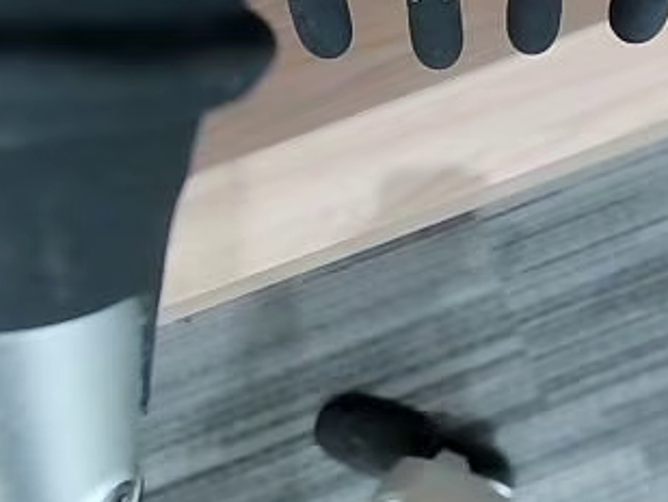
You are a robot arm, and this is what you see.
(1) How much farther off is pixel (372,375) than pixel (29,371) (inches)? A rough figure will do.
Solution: 23
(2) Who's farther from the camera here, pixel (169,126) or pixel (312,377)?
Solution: pixel (312,377)
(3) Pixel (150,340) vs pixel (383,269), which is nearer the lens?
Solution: pixel (150,340)
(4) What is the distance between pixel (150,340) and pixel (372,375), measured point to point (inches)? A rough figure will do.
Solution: 23
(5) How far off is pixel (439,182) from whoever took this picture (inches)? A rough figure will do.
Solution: 24
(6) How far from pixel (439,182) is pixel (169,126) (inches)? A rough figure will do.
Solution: 22
